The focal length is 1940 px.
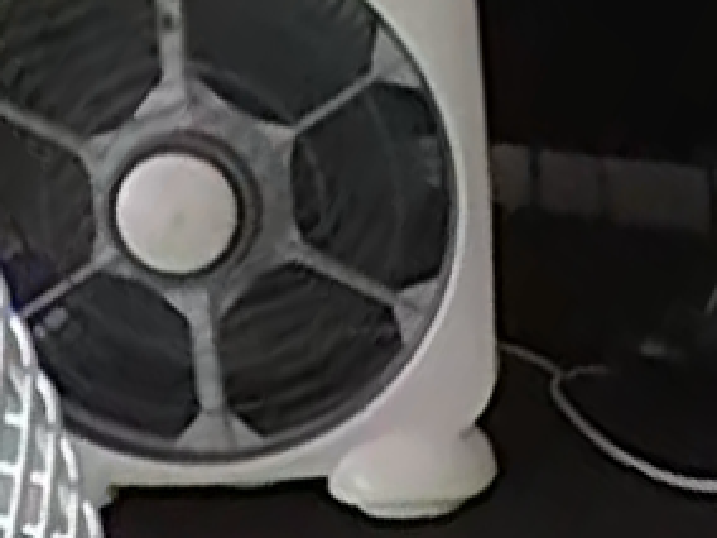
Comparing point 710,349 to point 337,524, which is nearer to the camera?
point 337,524

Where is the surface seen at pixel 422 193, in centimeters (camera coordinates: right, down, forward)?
(3.3, -3.9, 100.0)

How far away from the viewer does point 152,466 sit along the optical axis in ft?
3.50

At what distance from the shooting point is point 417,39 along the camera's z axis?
3.215 feet

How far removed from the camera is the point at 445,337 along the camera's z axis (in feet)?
3.38

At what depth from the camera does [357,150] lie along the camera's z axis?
38.97 inches

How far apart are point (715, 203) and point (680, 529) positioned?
0.36m

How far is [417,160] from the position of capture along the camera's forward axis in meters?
1.02

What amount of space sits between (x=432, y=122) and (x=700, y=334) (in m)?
0.27

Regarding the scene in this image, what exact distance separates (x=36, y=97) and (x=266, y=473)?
0.778 feet

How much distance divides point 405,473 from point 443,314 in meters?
0.09

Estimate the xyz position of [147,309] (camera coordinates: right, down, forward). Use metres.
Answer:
(-0.111, 0.021, 1.020)

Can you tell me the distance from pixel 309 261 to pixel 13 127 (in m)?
0.17

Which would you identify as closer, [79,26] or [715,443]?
[79,26]

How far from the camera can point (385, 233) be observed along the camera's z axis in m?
1.01

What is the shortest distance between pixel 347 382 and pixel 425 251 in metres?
0.09

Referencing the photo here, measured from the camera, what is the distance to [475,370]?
1032mm

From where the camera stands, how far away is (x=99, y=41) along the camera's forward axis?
3.277 feet

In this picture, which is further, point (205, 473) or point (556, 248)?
point (556, 248)

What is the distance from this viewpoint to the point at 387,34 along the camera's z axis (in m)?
0.98

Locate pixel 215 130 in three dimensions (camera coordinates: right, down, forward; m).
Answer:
(-0.074, -0.072, 1.012)
